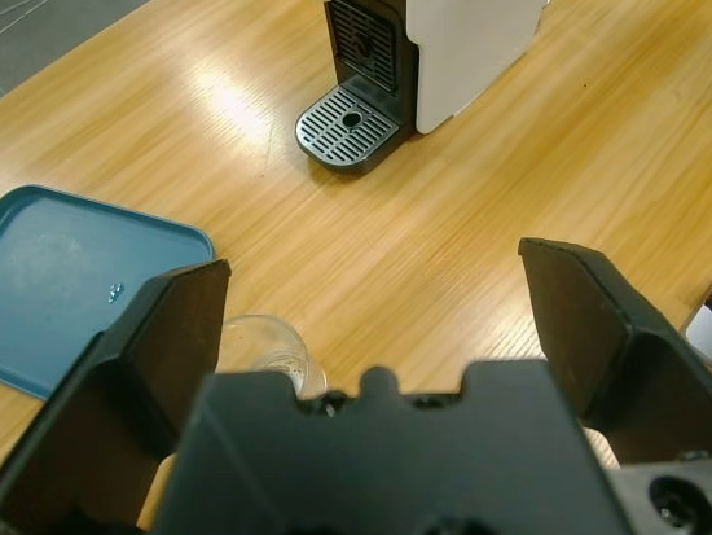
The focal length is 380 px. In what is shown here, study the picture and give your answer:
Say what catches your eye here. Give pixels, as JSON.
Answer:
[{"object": "glass", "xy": [271, 349]}]

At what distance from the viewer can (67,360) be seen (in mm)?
320

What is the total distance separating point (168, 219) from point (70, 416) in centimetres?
32.4

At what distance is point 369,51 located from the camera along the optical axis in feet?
1.05

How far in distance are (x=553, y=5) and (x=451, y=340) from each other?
0.42 metres

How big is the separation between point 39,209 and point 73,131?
10.1cm

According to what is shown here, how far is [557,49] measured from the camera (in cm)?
41.9

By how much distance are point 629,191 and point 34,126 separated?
61.9cm

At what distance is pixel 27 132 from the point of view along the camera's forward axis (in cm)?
44.2

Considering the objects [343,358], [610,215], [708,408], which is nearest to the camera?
[708,408]

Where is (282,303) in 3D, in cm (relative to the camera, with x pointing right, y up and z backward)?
(-6.2, -3.1, -32.7)

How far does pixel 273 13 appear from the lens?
1.600 feet

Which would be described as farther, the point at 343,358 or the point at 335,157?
the point at 335,157

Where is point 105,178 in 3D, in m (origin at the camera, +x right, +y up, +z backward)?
(-0.250, 0.089, -0.402)

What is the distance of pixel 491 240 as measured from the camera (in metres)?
0.33

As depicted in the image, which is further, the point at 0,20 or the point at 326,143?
the point at 0,20

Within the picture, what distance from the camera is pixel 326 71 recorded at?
437 millimetres

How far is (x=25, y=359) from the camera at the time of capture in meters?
0.32
